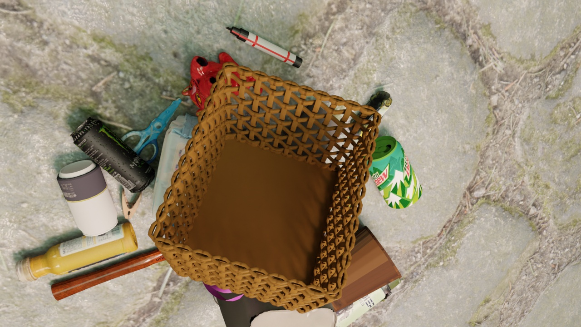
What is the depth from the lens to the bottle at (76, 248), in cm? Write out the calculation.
Edges: (16, 273), (135, 234)
Actual span parallel to the image plane: about 21.5 cm
Span in pixels = sqrt((135 - 16)^2 + (273 - 234)^2) = 125 px
Focal length: about 420 px
Depth = focal length * actual span / span in pixels = 420 * 21.5 / 125 = 72.2 cm
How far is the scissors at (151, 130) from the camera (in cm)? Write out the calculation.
Edges: (121, 140), (181, 99)
Actual span parallel to the image plane: about 12.2 cm
Span in pixels = sqrt((181 - 121)^2 + (140 - 99)^2) = 73 px
Depth = focal length * actual span / span in pixels = 420 * 12.2 / 73 = 70.2 cm
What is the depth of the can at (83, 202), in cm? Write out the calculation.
Edges: (73, 162), (103, 234)
Actual span parallel to the image plane: about 12.7 cm
Span in pixels = sqrt((103 - 73)^2 + (234 - 162)^2) = 78 px
Depth = focal length * actual span / span in pixels = 420 * 12.7 / 78 = 68.4 cm
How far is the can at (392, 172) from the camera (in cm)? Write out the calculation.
Edges: (377, 138), (410, 206)
Actual span parallel to the image plane: about 15.8 cm
Span in pixels = sqrt((410 - 377)^2 + (206 - 138)^2) = 76 px
Depth = focal length * actual span / span in pixels = 420 * 15.8 / 76 = 87.3 cm
